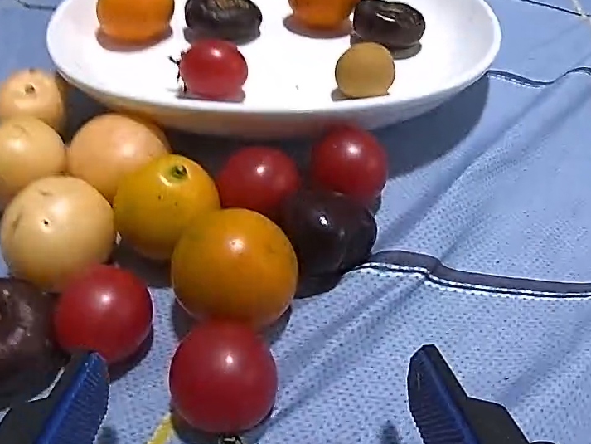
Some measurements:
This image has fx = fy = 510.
Q: How far does the camera sit from the white oval plate? Tell me briefly.
A: Roughly 0.266 meters.
Q: Can I get the width of the red cherry tomato seen at [222, 369]? Tell me briefly.
A: Just about 0.028 meters.
Q: Give me the range from the camera to the dark purple fruit seen at [332, 231]. Tell me briefly.
A: Close to 0.160 meters.
Q: Can you measure the red cherry tomato seen at [222, 369] to the dark purple fruit seen at [332, 231]? Tell me briefly.
A: Estimated: 0.058 meters.
